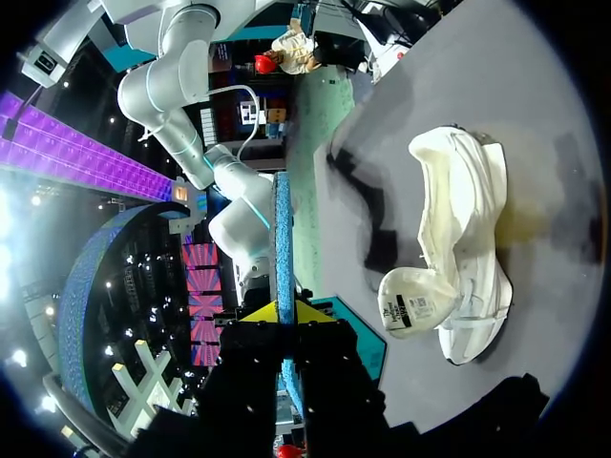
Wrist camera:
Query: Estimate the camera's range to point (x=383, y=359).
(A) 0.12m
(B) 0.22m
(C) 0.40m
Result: (C) 0.40m
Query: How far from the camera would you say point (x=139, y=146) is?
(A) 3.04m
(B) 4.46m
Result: (B) 4.46m
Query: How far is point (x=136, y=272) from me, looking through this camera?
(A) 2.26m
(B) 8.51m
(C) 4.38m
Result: (C) 4.38m
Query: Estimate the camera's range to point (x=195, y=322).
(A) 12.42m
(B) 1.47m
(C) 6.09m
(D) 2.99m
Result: (C) 6.09m
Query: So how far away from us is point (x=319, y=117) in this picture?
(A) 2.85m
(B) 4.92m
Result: (A) 2.85m
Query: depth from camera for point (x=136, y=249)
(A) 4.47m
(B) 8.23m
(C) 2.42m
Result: (A) 4.47m
